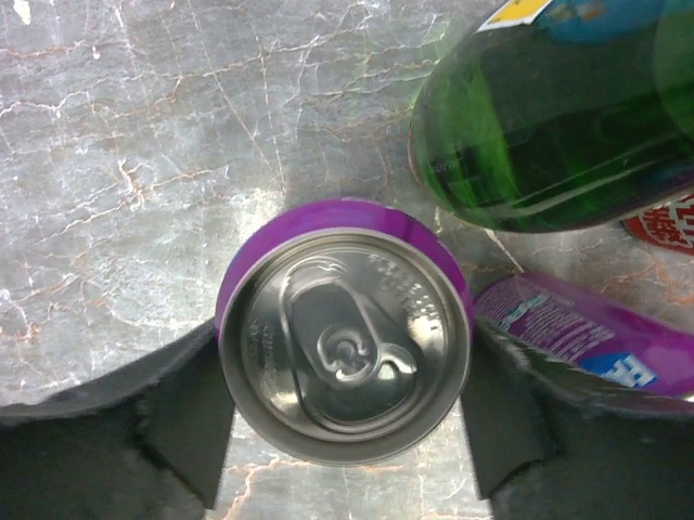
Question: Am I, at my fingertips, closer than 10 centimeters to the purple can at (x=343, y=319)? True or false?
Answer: True.

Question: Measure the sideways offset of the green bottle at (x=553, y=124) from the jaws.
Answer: It comes to 1.6 inches right.

